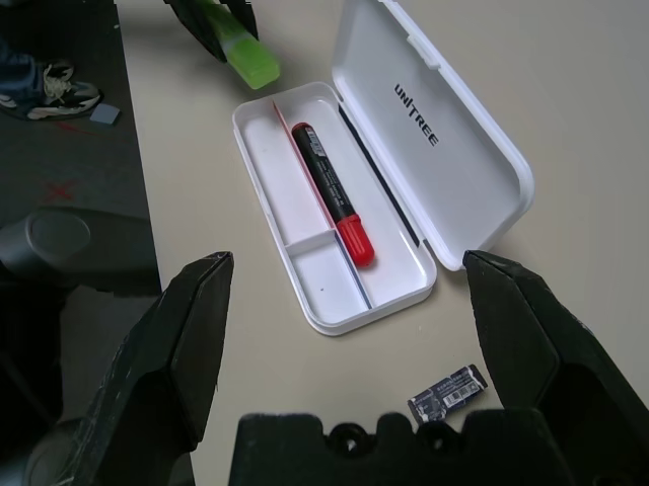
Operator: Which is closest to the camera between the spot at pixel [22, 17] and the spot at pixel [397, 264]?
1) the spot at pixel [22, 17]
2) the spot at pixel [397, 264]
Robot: 2)
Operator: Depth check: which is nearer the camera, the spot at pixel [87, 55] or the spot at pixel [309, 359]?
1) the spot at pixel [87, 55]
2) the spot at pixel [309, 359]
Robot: 2)
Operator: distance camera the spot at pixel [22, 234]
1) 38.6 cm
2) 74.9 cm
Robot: 1)
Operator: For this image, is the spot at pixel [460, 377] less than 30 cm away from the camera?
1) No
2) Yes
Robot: 2)
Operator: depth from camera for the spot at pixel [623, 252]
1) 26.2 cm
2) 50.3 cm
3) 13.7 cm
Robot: 1)
